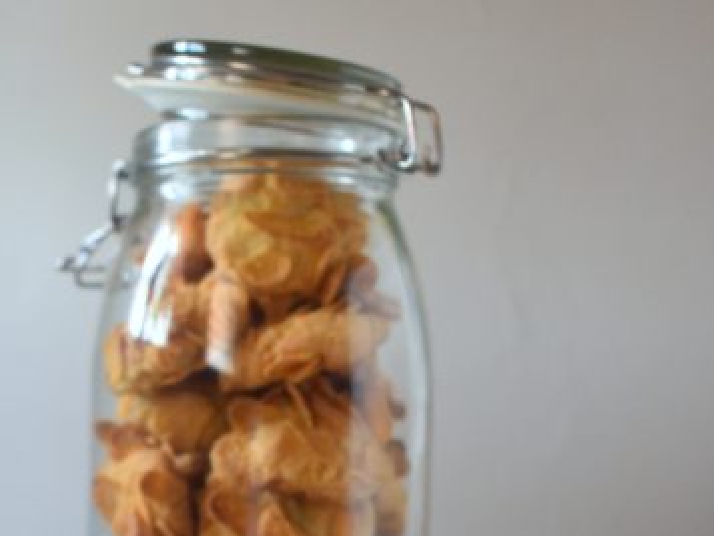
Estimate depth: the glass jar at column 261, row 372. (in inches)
Roughly 28.8 inches

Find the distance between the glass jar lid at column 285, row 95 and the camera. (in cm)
Roughly 73.9 centimeters

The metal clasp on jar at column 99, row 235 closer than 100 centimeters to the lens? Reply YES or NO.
YES

